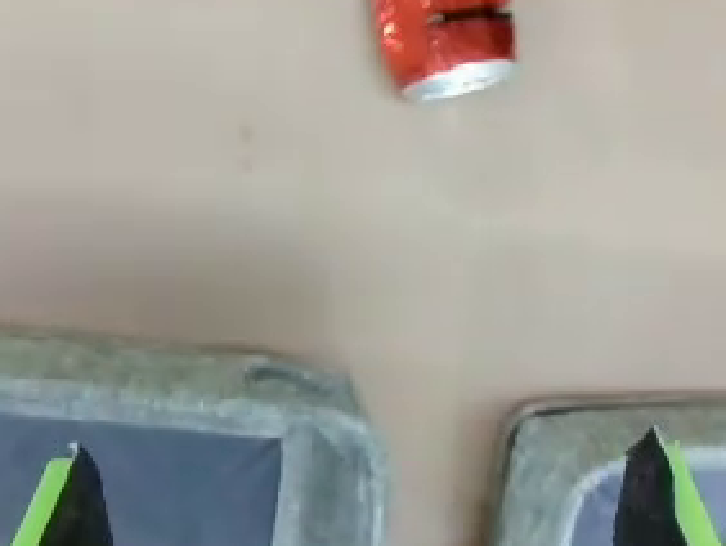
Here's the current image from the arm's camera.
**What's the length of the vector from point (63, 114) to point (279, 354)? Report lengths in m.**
0.149 meters

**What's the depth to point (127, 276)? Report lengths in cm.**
41.8 centimeters

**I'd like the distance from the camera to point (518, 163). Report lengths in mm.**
436 millimeters

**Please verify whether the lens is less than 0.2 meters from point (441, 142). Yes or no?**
no

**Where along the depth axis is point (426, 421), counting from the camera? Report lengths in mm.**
439 millimeters

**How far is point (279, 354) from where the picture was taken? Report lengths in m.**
0.429 meters

